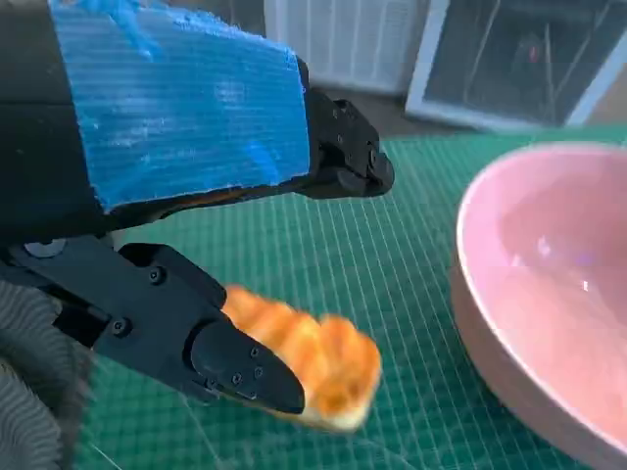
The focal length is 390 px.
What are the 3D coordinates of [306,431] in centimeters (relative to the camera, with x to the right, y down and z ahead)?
(-0.4, 11.1, 21.8)

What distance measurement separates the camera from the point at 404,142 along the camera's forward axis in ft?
1.243

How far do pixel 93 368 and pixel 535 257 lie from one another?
310mm

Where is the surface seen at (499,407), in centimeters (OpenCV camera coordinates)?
(11.2, 10.2, 22.9)

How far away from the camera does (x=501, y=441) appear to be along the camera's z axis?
21.8 centimetres

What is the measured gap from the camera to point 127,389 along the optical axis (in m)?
0.230

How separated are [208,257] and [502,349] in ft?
0.680

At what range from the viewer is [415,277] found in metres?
0.284

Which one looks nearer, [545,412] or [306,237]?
[545,412]

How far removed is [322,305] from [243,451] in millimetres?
103

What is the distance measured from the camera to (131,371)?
0.236m

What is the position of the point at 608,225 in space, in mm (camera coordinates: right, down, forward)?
(203, -8, 261)

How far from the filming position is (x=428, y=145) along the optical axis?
0.378 meters

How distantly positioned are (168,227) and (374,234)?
0.166 meters

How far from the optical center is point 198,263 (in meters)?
0.287

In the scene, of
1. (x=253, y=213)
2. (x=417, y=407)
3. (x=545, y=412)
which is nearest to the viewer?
(x=545, y=412)

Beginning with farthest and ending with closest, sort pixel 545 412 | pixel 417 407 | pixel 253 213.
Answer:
pixel 253 213 → pixel 417 407 → pixel 545 412

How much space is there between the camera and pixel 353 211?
32.3 cm

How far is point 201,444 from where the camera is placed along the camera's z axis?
21.3cm

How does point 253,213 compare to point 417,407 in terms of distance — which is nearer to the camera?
point 417,407

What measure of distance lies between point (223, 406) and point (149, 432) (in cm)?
4.3
